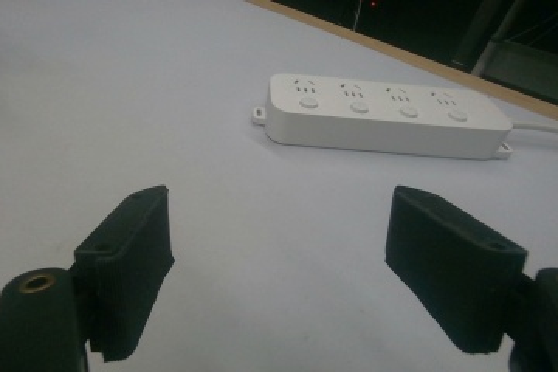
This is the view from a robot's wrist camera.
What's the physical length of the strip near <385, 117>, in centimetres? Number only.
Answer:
19.8
